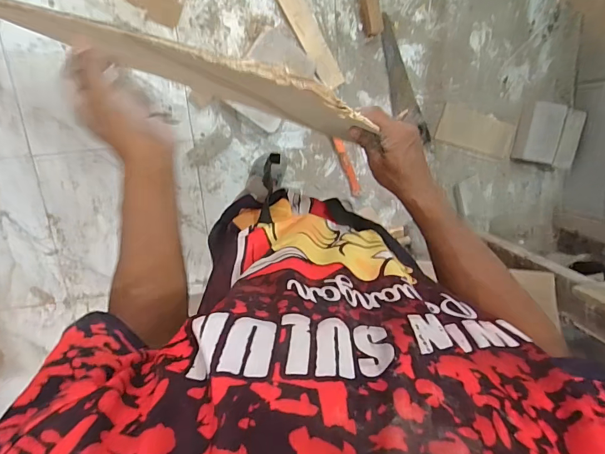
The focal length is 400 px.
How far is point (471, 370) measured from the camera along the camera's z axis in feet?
0.788

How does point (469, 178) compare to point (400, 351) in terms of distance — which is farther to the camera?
point (469, 178)

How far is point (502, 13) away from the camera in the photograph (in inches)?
50.25

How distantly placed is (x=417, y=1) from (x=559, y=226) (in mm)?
966

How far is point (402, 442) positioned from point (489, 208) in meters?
1.461

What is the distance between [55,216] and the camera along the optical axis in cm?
123.8

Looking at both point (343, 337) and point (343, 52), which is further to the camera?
point (343, 52)

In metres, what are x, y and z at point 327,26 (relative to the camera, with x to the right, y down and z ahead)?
(0.078, -0.622, 1.232)

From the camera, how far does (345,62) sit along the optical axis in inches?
49.57

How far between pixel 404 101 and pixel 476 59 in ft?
0.879

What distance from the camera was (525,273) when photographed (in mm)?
1095

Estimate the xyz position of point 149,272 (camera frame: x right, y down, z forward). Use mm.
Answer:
(-146, 44, 372)

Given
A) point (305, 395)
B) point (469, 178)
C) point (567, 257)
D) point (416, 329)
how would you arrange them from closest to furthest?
point (305, 395) → point (416, 329) → point (469, 178) → point (567, 257)

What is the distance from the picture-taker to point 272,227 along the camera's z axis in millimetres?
444

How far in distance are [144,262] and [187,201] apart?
972 mm

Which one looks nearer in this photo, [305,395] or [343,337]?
[305,395]

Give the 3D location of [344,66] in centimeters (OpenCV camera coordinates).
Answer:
(13.3, -51.2, 126.4)

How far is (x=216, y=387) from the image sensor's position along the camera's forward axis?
0.189 meters

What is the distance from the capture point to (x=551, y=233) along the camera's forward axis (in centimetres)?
153.5

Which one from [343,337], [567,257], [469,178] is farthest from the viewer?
[567,257]

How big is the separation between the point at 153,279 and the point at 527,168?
1439 millimetres

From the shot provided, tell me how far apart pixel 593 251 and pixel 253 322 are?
1682 mm

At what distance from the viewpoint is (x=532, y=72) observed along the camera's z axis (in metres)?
1.357
